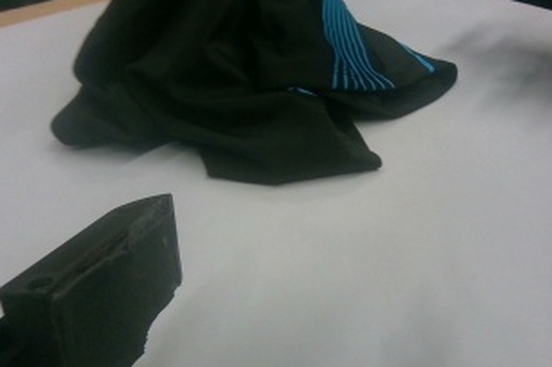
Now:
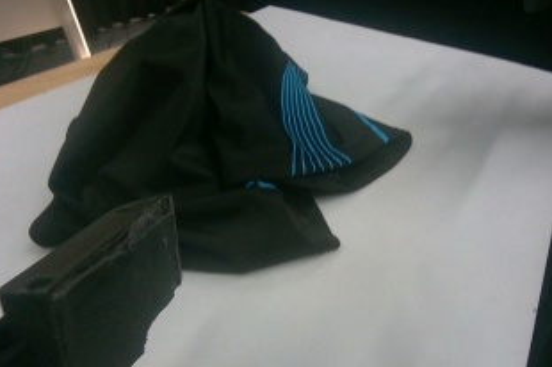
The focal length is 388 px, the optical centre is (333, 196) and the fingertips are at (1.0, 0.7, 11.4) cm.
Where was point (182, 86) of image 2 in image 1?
out of view
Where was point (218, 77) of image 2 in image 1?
out of view
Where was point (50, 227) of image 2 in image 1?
[74, 121]
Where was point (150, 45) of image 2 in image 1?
out of view
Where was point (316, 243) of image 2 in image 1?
[356, 161]
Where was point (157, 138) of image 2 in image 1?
[191, 28]
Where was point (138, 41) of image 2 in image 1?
out of view
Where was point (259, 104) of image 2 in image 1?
[301, 5]
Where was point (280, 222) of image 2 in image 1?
[319, 133]
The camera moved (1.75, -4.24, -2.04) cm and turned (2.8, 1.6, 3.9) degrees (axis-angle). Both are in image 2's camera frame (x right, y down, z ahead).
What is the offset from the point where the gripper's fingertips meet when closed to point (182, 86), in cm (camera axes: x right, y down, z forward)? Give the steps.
Match in image 1: out of view, so can't triangulate
Estimated depth ~ 24.7 cm
Right of the camera = (x - centre x) * depth / focal length = (182 - 333) * 24.7 / 388 = -9.6 cm
Down from the camera = (y - centre y) * depth / focal length = (86 - 196) * 24.7 / 388 = -7.0 cm
Offset = (right, down, depth) - fingertips = (-9.6, -7.0, 24.7) - (1.0, 0.7, 11.4) = (-10.6, -7.7, 13.3) cm
Between the fingers? no
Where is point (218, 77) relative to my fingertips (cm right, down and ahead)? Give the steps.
Match in image 1: out of view, so can't triangulate
Estimated depth ~ 25.8 cm
Right of the camera = (x - centre x) * depth / focal length = (218 - 333) * 25.8 / 388 = -7.6 cm
Down from the camera = (y - centre y) * depth / focal length = (77 - 196) * 25.8 / 388 = -7.9 cm
Offset = (right, down, depth) - fingertips = (-7.6, -7.9, 25.8) - (1.0, 0.7, 11.4) = (-8.6, -8.6, 14.4) cm
Between the fingers? no
